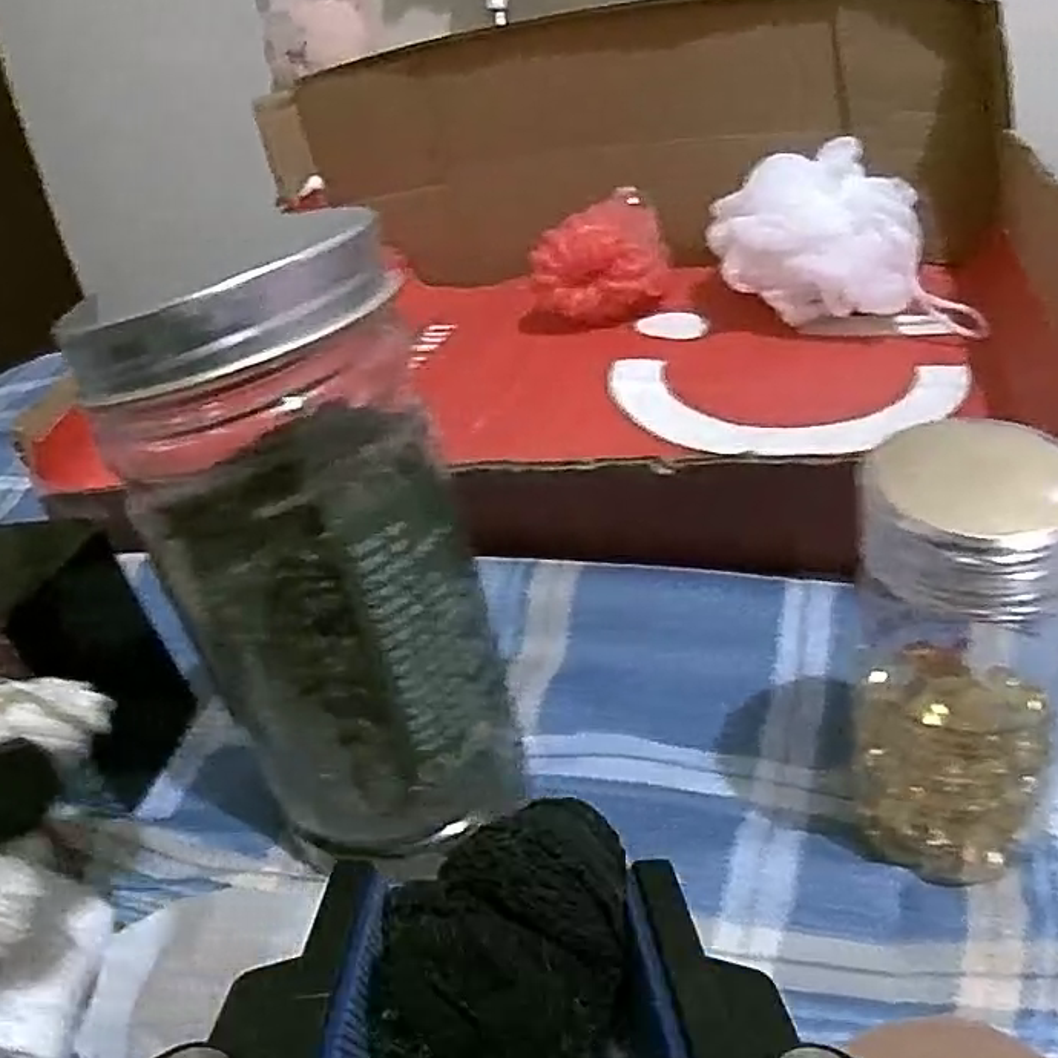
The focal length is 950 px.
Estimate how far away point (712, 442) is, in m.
0.303
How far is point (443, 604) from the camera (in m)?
0.168
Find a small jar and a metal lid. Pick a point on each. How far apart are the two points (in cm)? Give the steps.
Small jar: pixel (259, 420), depth ≈ 13.4 cm
Metal lid: pixel (312, 269), depth ≈ 12.6 cm
Difference in the image plane ≈ 2.2 cm
Depth difference = 13.4 - 12.6 = 0.8 cm
Straight-line distance = √(difference in the image plane² + depth difference²) = √(2.2² + 0.8²) = 2.3 cm
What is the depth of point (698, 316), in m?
0.396
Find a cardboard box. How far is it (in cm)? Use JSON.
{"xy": [473, 137], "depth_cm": 43.3}
